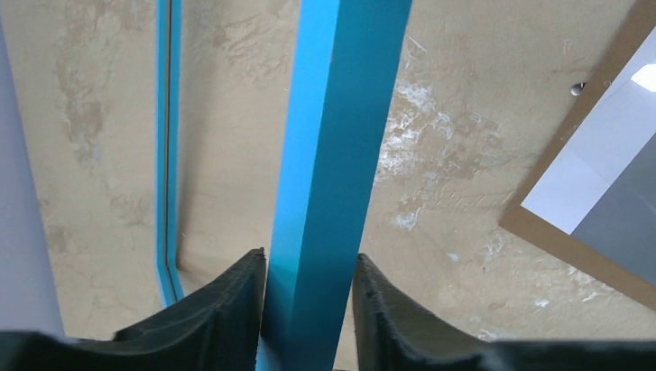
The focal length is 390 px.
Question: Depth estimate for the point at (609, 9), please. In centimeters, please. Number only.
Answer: 24.8

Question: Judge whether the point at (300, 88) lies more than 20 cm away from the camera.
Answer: no

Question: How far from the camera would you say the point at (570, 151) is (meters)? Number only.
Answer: 0.261

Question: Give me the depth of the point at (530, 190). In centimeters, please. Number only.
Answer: 27.7

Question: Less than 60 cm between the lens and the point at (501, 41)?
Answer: yes

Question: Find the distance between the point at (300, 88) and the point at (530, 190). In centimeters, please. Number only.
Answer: 23.1

